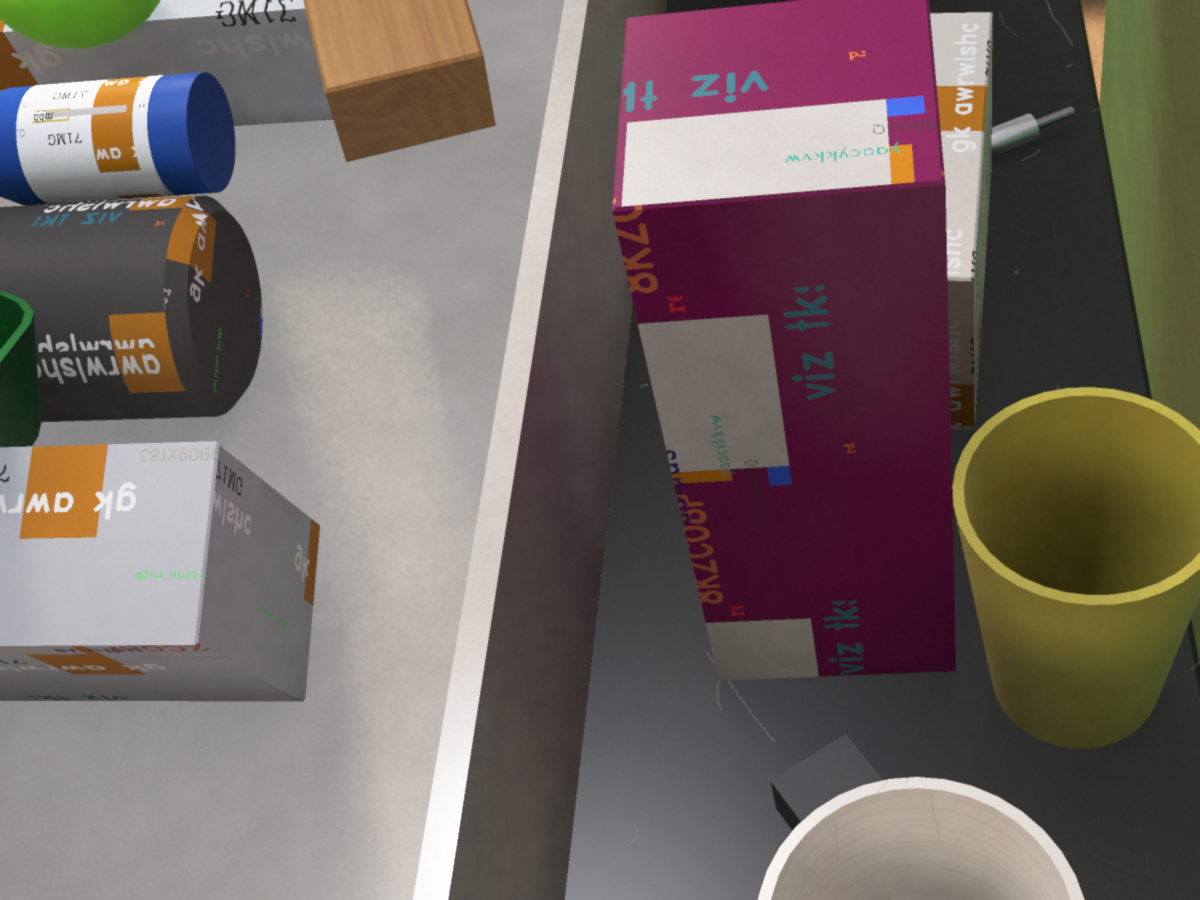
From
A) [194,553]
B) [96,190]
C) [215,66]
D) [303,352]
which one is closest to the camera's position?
[194,553]

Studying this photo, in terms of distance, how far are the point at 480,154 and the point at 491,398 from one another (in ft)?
0.448

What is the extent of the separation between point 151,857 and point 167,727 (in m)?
0.048

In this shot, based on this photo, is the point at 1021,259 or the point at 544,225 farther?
the point at 1021,259

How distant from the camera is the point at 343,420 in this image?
26.46 inches

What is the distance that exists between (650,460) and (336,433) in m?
0.122

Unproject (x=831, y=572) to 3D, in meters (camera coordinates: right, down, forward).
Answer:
(0.069, 0.036, 0.525)

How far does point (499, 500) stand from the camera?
48.7 cm

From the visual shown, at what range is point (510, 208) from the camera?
728 millimetres

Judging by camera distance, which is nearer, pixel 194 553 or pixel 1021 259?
pixel 194 553

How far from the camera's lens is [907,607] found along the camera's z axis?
537 millimetres

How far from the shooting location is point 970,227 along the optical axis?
0.576m

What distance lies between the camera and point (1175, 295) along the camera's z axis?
142.3cm

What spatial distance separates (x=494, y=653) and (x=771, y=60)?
0.167 meters

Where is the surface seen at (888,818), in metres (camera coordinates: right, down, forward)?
(0.073, 0.093, 0.448)

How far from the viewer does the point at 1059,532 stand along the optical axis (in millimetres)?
543

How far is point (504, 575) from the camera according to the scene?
478 millimetres
